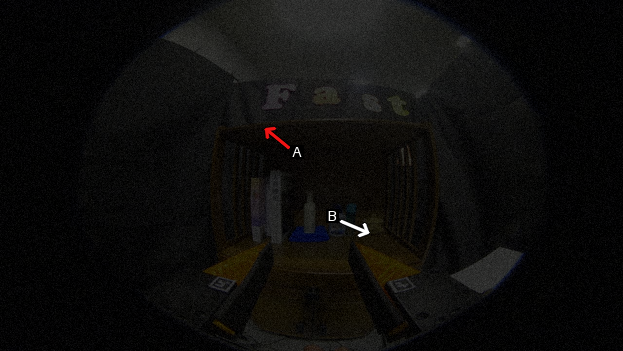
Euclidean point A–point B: 524 millimetres.
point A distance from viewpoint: 373 millimetres.
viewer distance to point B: 555 millimetres.
